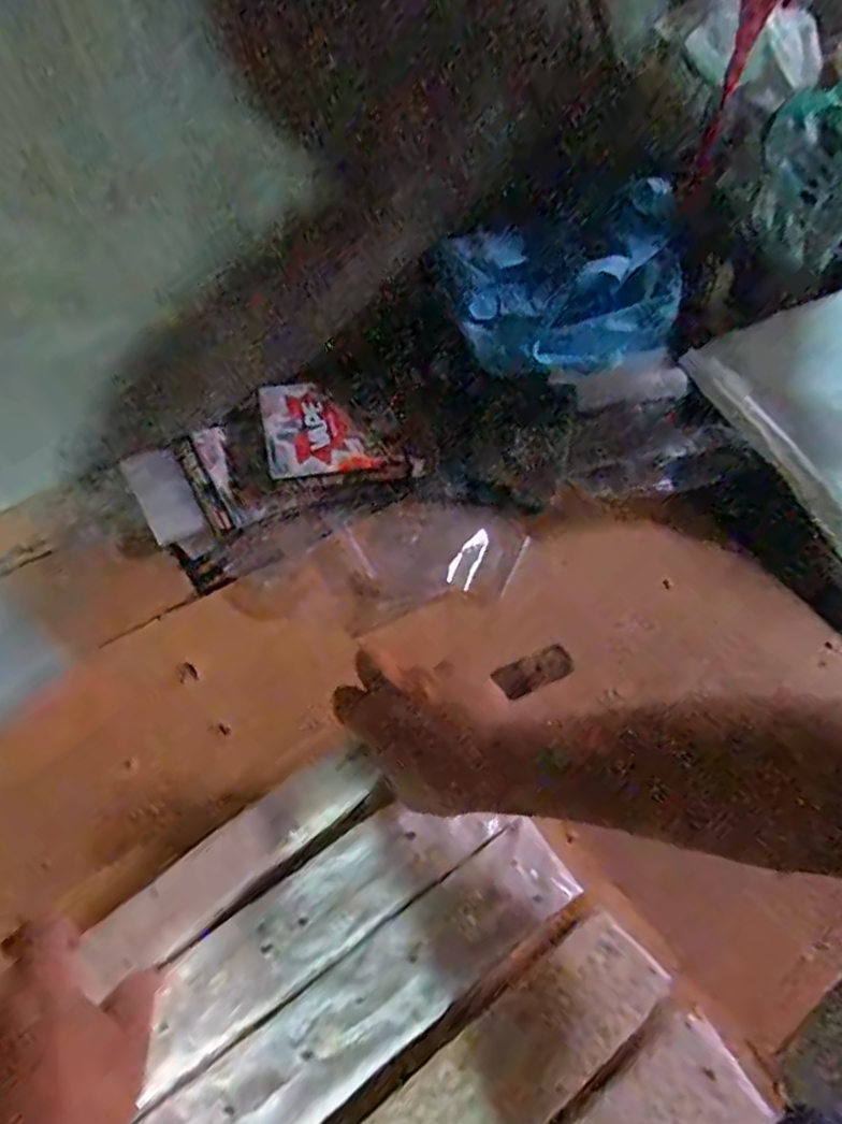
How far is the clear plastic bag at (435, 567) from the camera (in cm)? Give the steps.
Edge pixels: (330, 585), (523, 528)
Physical span ≈ 18.9 cm
Span in pixels = √((523 - 330)² + (585 - 528)²) = 201 px
Focal length ≈ 720 px
Depth = focal length · physical span / span in pixels = 720 · 18.9 / 201 = 67.7 cm
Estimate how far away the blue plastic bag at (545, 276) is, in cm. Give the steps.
Edge pixels: (439, 284), (677, 207)
Physical span ≈ 23.9 cm
Span in pixels = √((677 - 439)² + (284 - 207)²) = 250 px
Depth = focal length · physical span / span in pixels = 720 · 23.9 / 250 = 68.8 cm
